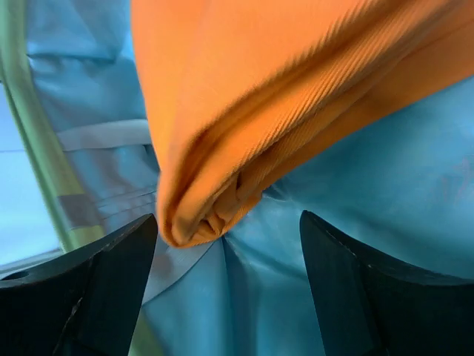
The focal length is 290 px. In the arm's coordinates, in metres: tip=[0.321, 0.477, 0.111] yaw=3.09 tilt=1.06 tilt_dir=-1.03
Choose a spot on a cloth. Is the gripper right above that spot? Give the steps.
Cloth: at (222, 200)
Going straight down, the gripper lands at: (287, 206)
Error right in the picture ≈ 0.000 m
Error up in the picture ≈ 0.010 m
Picture right, in the arm's axes = (cos(yaw), sin(yaw)) = (cos(3.09), sin(3.09)) = (-0.999, 0.052)
Picture up, in the arm's axes = (-sin(yaw), cos(yaw)) = (-0.052, -0.999)
Move = error right × picture right + error up × picture up = 0.000 × (-0.999, 0.052) + 0.010 × (-0.052, -0.999) = (-0.001, -0.010) m
New position = tip + move = (0.321, 0.477) + (-0.001, -0.010) = (0.320, 0.467) m
Distance to move = √((-0.001)² + (-0.010)²) = 0.010 m
Lined up (within 0.02 m)? 0.010 < 0.02, so yes
